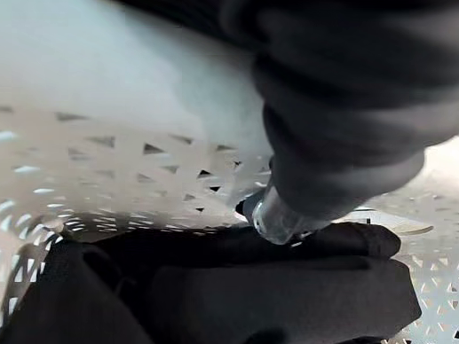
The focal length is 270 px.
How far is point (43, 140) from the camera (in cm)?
6.2
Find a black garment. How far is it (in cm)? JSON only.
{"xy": [141, 313], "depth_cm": 11.8}
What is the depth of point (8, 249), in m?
0.105
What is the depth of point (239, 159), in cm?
7.7
